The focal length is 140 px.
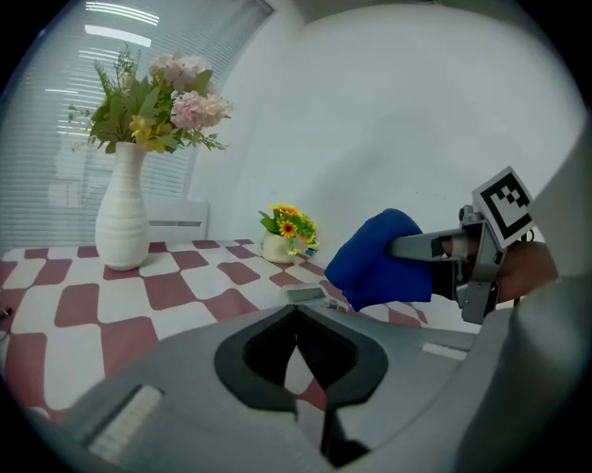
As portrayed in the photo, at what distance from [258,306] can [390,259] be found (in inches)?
7.81

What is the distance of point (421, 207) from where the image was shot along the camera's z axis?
0.316 metres

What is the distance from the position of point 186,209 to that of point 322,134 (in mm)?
657

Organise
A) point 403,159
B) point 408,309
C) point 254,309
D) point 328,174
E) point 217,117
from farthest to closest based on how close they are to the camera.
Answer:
point 328,174 → point 403,159 → point 408,309 → point 254,309 → point 217,117

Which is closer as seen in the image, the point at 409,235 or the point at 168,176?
the point at 409,235

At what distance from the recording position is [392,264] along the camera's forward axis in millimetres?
169

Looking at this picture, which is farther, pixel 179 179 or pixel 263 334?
pixel 179 179

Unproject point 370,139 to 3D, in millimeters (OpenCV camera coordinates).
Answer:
(241, -316, 382)

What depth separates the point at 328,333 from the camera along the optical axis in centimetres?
7.0

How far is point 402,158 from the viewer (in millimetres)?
334

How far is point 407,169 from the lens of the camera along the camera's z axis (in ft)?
1.085

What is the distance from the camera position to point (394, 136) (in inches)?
13.34

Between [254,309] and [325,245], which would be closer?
[254,309]

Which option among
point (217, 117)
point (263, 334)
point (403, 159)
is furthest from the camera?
point (403, 159)

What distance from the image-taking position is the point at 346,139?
424 millimetres

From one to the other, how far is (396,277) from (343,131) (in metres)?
0.501

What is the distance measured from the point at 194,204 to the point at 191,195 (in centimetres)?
4.9

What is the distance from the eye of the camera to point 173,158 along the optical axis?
1.492 feet

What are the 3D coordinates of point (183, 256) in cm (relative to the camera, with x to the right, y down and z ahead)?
(-23.7, 4.3, 25.5)

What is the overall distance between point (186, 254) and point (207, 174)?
1.672 ft

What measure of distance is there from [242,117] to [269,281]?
0.837 metres

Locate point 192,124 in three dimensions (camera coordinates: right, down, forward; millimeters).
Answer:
(-109, -119, 107)

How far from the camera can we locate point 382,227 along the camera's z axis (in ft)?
0.556
